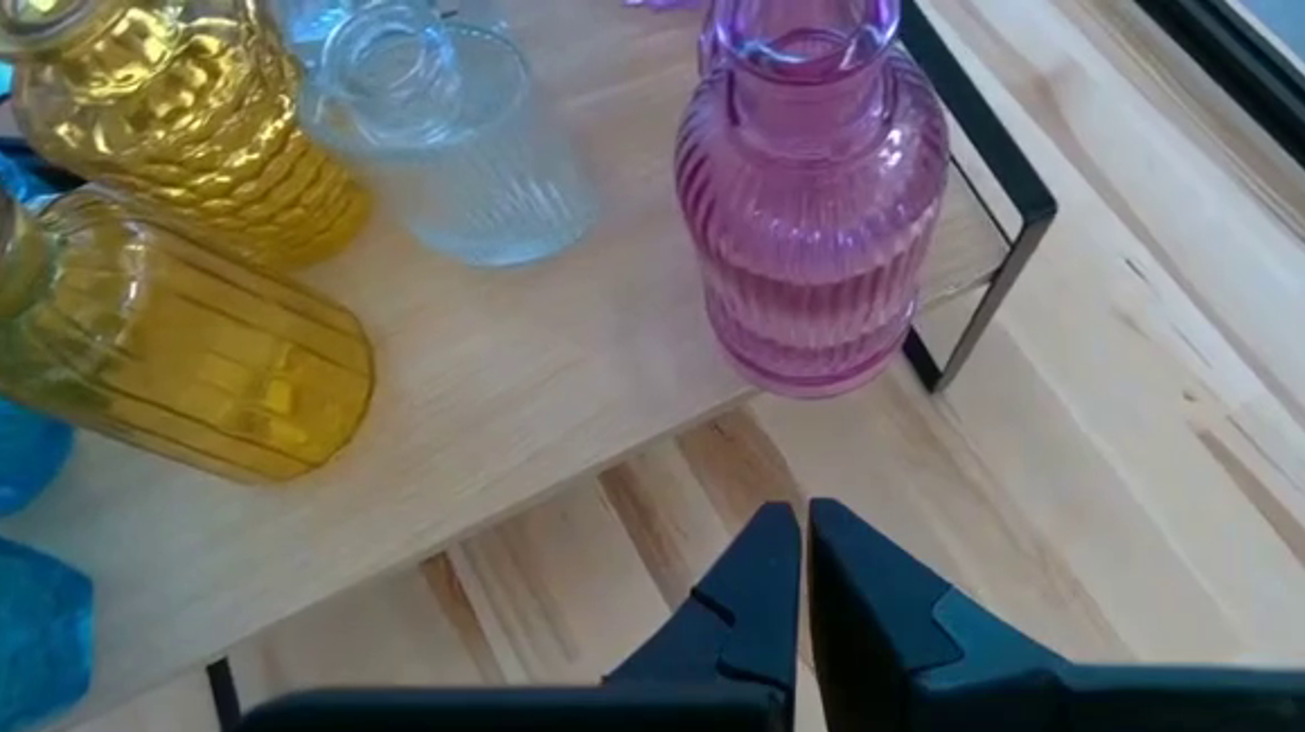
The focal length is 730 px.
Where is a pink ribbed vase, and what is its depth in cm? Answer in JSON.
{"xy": [814, 215], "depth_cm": 15.5}
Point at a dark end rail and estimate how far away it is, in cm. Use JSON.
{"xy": [1019, 194], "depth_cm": 21.1}
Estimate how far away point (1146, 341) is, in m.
0.374
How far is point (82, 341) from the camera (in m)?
0.167
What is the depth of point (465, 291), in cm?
25.9
